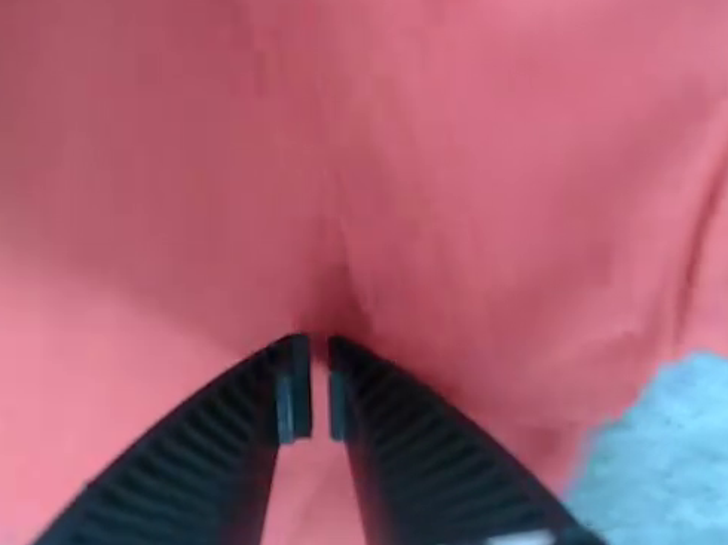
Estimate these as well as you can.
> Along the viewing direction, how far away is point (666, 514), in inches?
Around 6.4 inches
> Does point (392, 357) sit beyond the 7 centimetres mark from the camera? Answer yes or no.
Yes
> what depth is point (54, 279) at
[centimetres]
Around 12.1 centimetres
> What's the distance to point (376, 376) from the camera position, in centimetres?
Around 11.6 centimetres
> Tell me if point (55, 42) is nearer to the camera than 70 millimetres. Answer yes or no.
No
